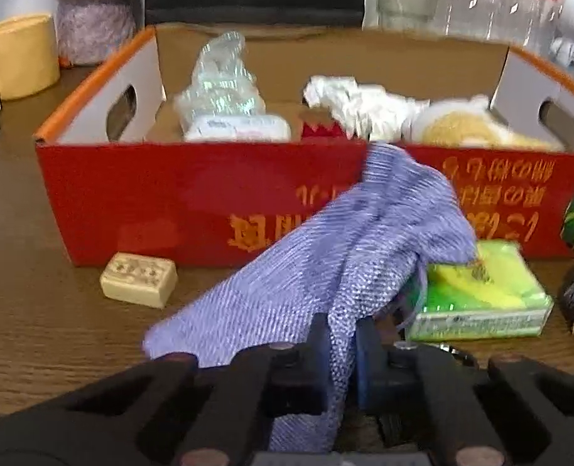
| pixel (181, 16) depth (from camera) | 490mm |
| pixel (47, 355) distance to camera | 183mm |
| measured depth of pixel (518, 121) | 368mm |
| camera range to pixel (467, 24) | 567mm |
| distance camera to pixel (250, 410) | 76mm |
| pixel (235, 136) distance from viewpoint | 251mm |
| camera-to-pixel (48, 281) distance | 221mm |
| range pixel (47, 355) to pixel (235, 136) | 148mm |
